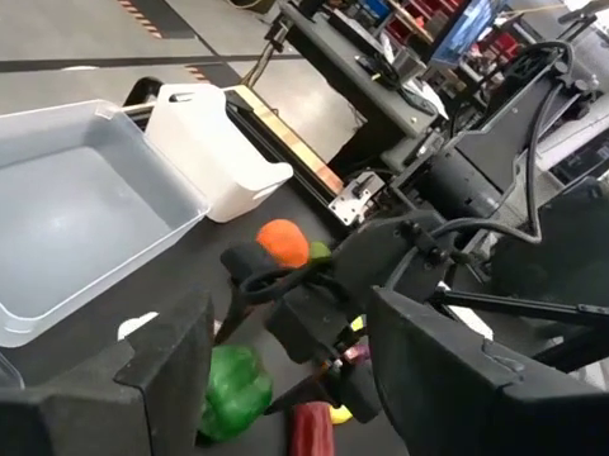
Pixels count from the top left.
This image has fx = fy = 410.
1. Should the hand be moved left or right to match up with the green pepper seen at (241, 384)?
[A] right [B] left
[B] left
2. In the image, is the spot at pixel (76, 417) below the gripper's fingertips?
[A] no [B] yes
[B] yes
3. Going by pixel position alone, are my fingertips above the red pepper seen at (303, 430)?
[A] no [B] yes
[B] yes
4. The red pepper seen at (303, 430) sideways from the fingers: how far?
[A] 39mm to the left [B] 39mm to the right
[B] 39mm to the right
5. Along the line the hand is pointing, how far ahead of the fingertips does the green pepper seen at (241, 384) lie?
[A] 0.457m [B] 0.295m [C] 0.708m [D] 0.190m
[D] 0.190m
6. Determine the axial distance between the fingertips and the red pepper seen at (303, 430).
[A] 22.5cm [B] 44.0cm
[A] 22.5cm
